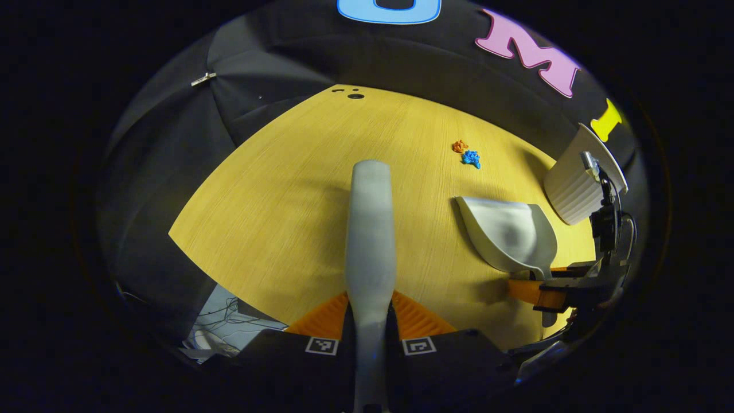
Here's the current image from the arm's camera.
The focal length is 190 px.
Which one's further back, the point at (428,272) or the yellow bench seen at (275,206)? The yellow bench seen at (275,206).
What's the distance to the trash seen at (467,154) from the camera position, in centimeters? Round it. 34 cm.
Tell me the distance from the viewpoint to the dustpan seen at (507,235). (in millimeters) 243 mm.
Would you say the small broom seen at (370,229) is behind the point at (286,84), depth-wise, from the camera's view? No.
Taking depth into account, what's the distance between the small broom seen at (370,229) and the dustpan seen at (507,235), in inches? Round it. 10 in.
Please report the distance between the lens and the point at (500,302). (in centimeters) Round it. 19 cm.
